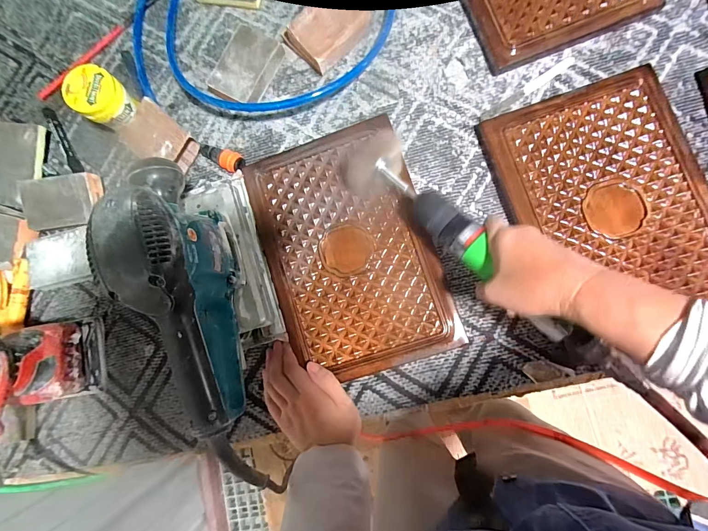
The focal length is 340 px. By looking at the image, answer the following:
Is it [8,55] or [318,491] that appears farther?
[8,55]

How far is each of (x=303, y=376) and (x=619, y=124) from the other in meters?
0.482

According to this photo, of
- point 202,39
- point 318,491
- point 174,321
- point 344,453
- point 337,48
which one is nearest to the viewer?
point 174,321

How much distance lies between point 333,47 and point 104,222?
353mm

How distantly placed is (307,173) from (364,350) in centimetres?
24.1

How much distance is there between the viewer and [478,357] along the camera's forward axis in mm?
412

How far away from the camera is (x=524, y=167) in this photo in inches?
16.11

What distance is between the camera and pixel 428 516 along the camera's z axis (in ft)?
1.567

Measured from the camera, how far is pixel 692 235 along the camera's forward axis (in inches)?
15.04

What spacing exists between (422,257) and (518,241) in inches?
5.06

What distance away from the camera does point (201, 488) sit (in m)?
1.205

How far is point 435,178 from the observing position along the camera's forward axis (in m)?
0.443

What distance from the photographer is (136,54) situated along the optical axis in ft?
1.675

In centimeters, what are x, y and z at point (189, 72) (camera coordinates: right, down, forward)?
(-24.4, -28.7, 49.9)

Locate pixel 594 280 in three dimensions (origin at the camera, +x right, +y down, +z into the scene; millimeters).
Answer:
(181, 12, 253)

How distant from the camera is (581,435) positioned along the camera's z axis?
1114 mm

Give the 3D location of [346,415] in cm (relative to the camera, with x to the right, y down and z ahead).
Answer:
(-0.9, 17.8, 39.9)

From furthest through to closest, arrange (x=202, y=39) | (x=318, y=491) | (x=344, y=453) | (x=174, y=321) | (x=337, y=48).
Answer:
(x=202, y=39) > (x=337, y=48) > (x=344, y=453) > (x=318, y=491) > (x=174, y=321)

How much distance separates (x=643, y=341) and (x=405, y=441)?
0.643 m

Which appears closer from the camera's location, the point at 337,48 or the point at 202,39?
the point at 337,48

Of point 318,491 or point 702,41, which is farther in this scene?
point 702,41

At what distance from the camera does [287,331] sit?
434 millimetres

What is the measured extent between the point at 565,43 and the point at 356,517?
23.63 inches
